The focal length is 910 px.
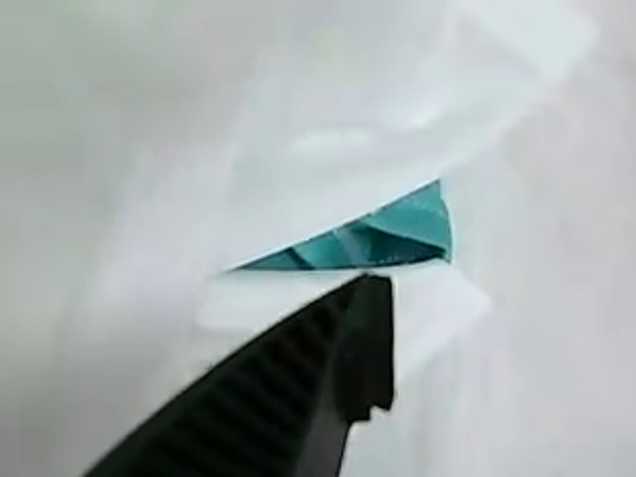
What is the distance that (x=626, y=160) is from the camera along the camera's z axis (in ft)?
0.719

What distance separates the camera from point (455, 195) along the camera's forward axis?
9.04 inches

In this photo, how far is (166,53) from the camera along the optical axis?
0.544 feet

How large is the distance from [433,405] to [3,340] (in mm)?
118

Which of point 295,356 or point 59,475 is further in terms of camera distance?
point 59,475

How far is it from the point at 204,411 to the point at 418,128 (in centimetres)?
9.8

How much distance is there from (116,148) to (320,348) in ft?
0.223

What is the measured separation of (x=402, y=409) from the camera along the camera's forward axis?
25.0 centimetres

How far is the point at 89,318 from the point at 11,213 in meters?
0.024

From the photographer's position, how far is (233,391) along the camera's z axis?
110 mm

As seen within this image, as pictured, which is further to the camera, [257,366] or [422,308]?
[422,308]

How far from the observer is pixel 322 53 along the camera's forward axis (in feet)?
0.591

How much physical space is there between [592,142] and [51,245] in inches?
5.01

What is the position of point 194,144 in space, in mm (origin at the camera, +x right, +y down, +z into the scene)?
(-22, -17, 171)

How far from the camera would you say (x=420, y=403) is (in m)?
0.249

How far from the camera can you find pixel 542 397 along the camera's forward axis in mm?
243

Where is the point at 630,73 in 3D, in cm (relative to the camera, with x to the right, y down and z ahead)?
(7.6, -4.0, 21.3)

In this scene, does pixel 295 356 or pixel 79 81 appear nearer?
pixel 295 356

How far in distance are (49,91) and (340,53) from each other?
0.179 feet

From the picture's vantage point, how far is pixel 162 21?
164mm

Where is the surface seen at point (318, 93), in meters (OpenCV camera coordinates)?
(0.000, -0.029, 0.182)

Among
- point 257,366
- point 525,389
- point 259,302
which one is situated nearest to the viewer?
point 257,366

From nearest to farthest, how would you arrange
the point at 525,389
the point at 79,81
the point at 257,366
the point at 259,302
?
the point at 257,366
the point at 79,81
the point at 259,302
the point at 525,389
